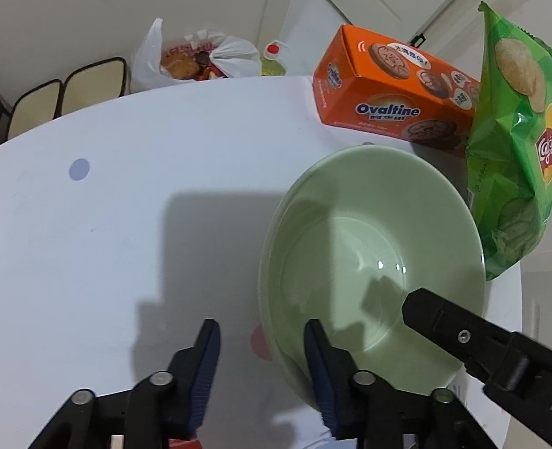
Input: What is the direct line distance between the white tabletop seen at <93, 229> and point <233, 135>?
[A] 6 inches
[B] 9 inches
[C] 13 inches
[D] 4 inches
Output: D
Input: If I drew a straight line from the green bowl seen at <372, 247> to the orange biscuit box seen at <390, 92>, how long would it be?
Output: 4 inches
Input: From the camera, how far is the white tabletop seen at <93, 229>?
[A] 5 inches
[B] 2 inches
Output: A
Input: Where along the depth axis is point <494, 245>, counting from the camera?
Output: 5 inches
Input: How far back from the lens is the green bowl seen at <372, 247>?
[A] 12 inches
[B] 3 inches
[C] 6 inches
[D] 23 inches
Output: C
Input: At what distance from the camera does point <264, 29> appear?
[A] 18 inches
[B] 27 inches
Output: B
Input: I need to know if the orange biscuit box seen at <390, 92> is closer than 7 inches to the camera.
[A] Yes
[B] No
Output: A
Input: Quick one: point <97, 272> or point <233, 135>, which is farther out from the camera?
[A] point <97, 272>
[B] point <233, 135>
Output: B
